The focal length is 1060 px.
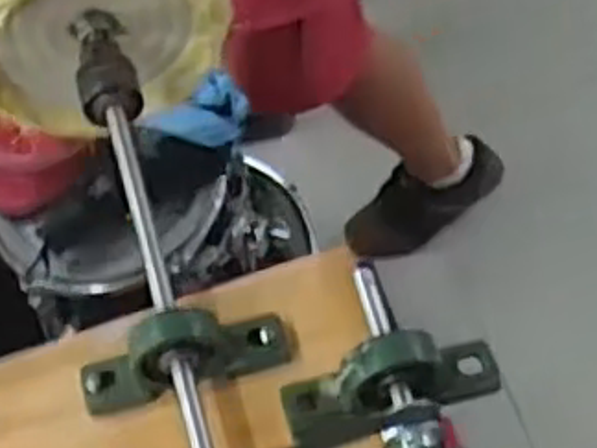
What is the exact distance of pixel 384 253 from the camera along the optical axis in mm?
1652

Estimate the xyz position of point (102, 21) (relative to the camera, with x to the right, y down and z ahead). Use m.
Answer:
(-0.137, -0.141, 0.750)

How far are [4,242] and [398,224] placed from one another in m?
0.68

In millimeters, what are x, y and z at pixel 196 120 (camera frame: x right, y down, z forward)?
(-106, -106, 1113)

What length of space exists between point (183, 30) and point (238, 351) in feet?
0.87

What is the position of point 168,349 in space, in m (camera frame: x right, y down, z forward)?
(-0.073, 0.071, 0.594)

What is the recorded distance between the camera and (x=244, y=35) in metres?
1.22

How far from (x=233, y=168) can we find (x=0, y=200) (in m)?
0.26

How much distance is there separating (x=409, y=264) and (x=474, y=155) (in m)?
0.19

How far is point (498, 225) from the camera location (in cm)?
162.9

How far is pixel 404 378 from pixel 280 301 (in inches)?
3.97

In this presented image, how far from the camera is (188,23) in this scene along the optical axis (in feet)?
2.51

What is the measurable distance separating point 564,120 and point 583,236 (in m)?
0.21

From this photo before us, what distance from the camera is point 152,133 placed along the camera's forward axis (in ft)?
3.65

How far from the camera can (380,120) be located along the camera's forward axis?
1605 mm

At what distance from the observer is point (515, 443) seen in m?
1.50

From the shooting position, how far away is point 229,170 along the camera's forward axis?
3.775 feet

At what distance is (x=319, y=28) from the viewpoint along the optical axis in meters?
1.21
